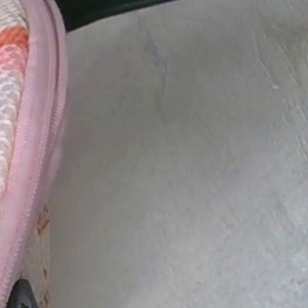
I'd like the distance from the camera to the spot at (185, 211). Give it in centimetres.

30.5 cm

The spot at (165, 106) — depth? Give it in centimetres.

30.8 cm

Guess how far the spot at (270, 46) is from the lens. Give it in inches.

12.5 in

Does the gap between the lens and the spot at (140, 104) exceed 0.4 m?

No

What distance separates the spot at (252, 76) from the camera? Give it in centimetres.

31.5 cm

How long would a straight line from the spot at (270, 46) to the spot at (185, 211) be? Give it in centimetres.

9.3 cm

